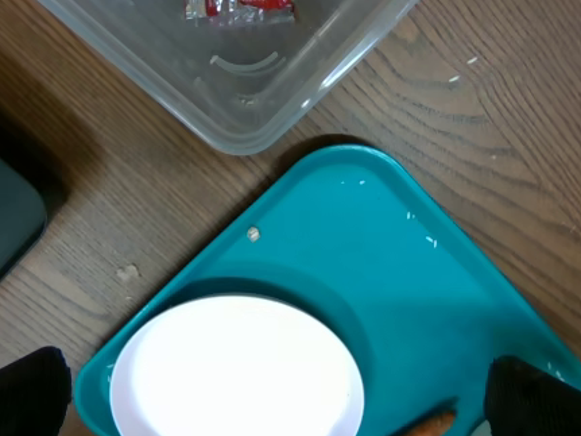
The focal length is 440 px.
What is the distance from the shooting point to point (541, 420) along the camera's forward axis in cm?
7.8

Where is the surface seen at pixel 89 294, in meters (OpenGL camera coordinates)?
(-0.145, -0.055, -0.312)

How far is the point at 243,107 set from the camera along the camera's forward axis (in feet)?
0.89

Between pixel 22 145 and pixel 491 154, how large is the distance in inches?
12.01

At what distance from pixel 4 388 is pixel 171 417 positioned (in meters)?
0.30

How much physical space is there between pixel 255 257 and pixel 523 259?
19.2cm

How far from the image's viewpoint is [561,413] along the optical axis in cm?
7.3

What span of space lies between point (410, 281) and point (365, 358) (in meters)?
0.07

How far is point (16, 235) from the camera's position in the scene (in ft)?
0.96

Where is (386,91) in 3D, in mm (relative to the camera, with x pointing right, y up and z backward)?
(59, 79, -274)

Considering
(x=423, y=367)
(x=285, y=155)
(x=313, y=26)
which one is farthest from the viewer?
(x=423, y=367)

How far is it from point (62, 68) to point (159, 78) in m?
0.06

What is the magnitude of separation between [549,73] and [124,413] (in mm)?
375

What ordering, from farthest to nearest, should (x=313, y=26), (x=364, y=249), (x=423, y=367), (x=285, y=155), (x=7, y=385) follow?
(x=423, y=367)
(x=364, y=249)
(x=285, y=155)
(x=313, y=26)
(x=7, y=385)

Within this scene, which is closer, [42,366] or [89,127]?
[42,366]

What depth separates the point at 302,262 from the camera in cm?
30.7

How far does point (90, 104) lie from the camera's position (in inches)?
10.59

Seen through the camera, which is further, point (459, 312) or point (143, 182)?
point (459, 312)

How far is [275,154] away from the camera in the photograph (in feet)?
0.93

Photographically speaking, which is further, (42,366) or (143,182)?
(143,182)

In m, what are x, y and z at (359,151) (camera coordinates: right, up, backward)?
(0.043, 0.041, -0.276)

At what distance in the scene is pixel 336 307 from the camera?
320 millimetres

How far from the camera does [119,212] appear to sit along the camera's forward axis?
292mm
